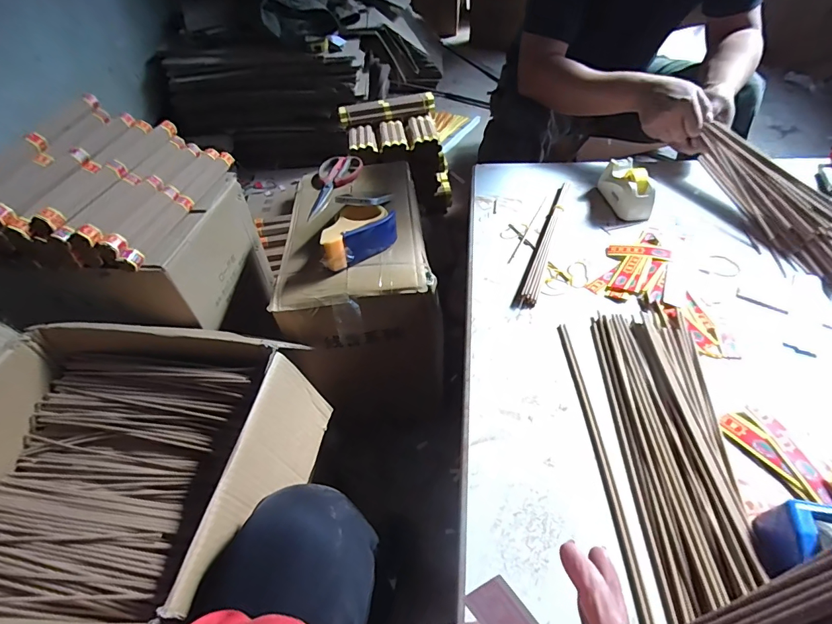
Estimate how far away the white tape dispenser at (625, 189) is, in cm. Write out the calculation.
Opposite edges: (628, 157), (628, 222)
Actual span ≈ 11.2 cm
Apparent span = 222 − 157 = 65 px
Focal length ≈ 420 px
Distance = focal length × actual span / apparent span = 420 × 11.2 / 65 = 72.4 cm
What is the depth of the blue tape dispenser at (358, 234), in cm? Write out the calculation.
Opposite edges: (321, 247), (395, 213)
Actual span ≈ 14.5 cm
Apparent span = √((395 − 321)² + (247 − 213)²) = 81 px
Distance = focal length × actual span / apparent span = 420 × 14.5 / 81 = 75.2 cm
